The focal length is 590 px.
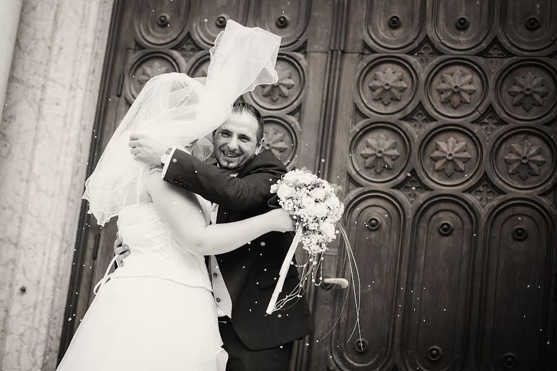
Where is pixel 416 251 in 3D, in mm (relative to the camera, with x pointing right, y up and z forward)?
(908, -434, 3918)

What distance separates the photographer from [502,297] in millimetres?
3768

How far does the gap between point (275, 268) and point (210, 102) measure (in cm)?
82

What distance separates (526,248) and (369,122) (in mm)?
1297

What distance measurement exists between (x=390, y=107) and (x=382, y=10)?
70 cm

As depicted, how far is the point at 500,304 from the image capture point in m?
3.77

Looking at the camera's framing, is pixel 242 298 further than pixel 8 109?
No

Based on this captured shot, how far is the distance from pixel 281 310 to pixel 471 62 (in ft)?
7.49

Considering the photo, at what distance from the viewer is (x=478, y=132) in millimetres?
3941

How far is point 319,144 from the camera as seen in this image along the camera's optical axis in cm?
407

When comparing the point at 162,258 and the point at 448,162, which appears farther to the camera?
the point at 448,162

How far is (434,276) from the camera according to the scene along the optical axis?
3871 mm

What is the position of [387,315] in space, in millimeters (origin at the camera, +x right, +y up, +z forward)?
(712, -854, 3895)

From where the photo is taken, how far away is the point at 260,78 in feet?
9.52

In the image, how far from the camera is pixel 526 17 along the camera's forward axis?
156 inches

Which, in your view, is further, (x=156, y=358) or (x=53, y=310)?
(x=53, y=310)

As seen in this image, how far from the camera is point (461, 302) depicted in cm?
381

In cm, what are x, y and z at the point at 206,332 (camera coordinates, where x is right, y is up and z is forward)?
(-31, -62, 252)

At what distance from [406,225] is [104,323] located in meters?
2.20

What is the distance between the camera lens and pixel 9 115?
4215mm

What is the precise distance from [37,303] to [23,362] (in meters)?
0.40
